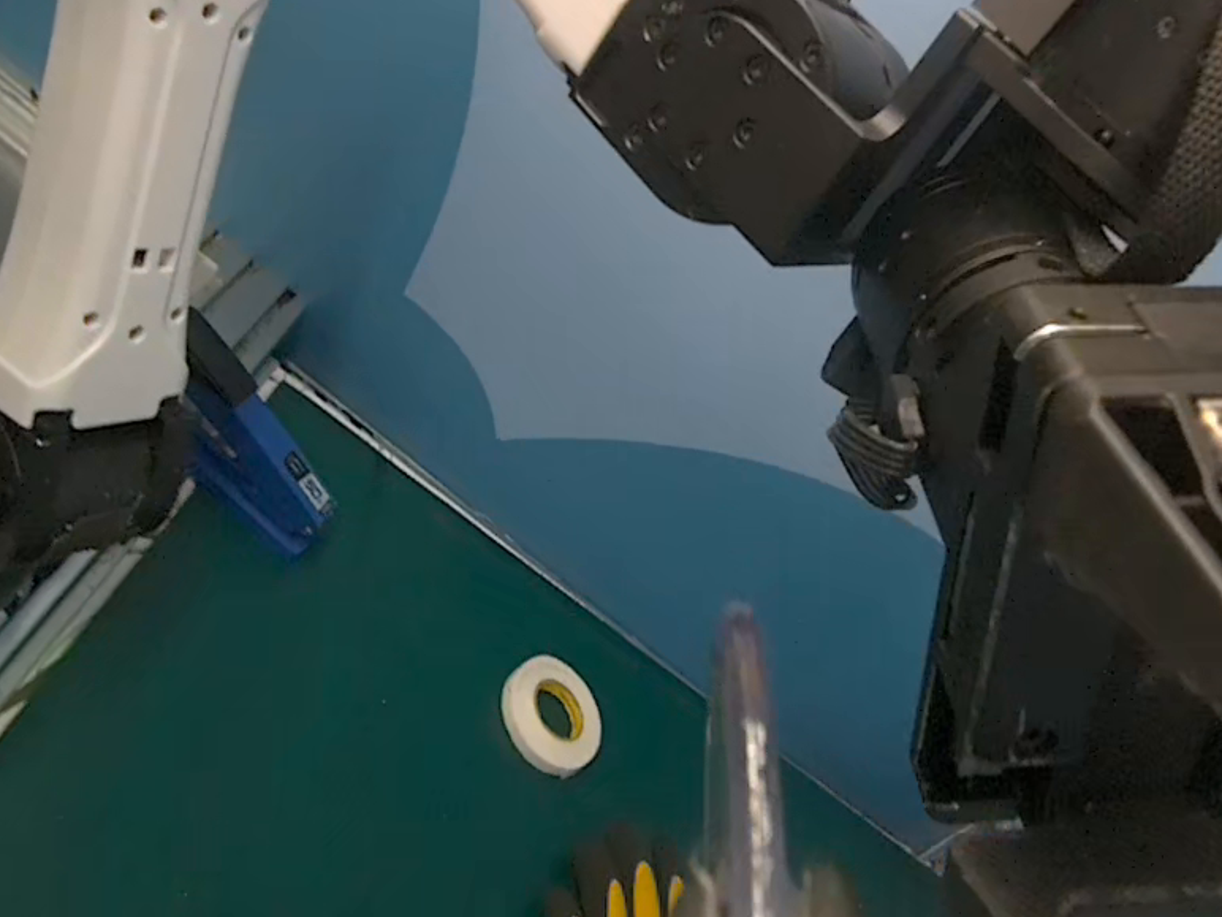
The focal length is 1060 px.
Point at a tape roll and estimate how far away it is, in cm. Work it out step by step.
Location: (554, 715)
Endpoints: (514, 668), (587, 766)
Size in the image = √((587 - 514)² + (766 - 668)²) = 122 px
Real size ≈ 7.9 cm
Distance = focal length · real size / size in the image = 1060 · 7.9 / 122 = 68.6 cm
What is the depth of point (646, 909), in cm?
65.6
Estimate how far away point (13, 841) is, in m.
0.461
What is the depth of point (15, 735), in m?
0.487
